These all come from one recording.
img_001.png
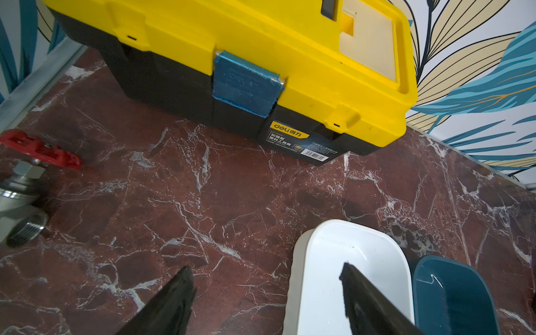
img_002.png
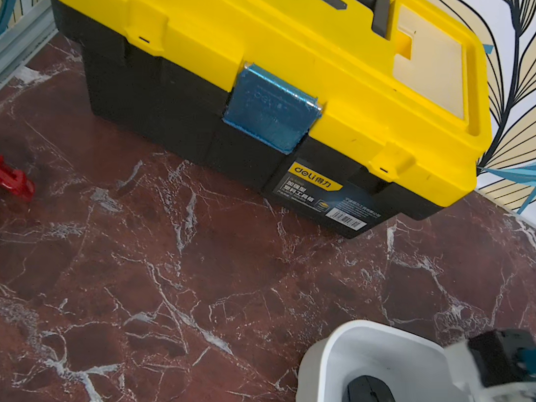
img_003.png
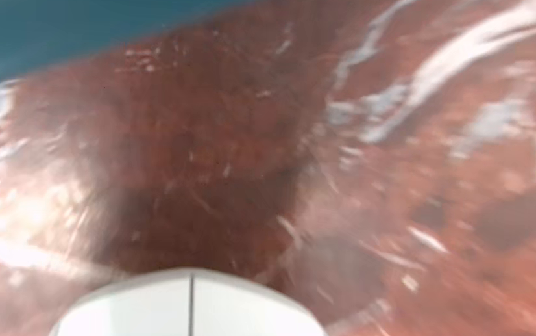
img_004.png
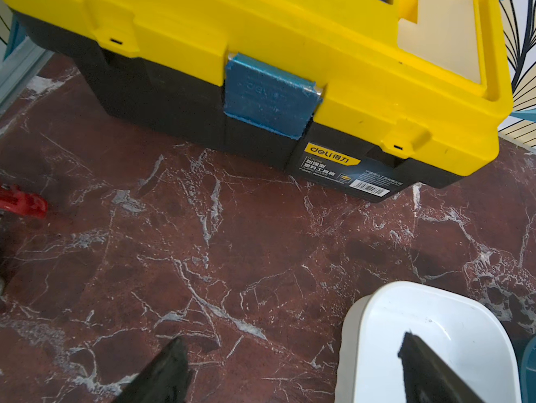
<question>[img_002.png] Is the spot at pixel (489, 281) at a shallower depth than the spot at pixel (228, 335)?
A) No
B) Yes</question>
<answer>A</answer>
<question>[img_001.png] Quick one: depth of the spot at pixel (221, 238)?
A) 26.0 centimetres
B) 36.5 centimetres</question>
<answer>A</answer>
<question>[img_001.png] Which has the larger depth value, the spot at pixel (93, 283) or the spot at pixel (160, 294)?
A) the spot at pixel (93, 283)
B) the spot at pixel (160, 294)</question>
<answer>A</answer>
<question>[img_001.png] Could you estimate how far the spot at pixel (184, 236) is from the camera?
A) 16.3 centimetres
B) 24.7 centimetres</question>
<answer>B</answer>
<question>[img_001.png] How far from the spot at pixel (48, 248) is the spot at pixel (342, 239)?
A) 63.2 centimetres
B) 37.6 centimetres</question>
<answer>B</answer>
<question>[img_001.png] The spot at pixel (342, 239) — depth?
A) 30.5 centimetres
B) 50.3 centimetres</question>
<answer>A</answer>
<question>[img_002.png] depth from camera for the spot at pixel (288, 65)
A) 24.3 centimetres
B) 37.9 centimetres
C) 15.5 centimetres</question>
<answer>A</answer>
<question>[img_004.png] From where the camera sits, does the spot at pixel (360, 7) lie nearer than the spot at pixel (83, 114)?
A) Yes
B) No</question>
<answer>A</answer>
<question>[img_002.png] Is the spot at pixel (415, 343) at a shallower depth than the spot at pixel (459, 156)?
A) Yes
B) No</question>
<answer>B</answer>
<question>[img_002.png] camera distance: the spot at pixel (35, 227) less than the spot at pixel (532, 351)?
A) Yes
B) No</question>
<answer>B</answer>
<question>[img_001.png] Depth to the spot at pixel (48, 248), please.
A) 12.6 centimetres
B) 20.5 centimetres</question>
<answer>B</answer>
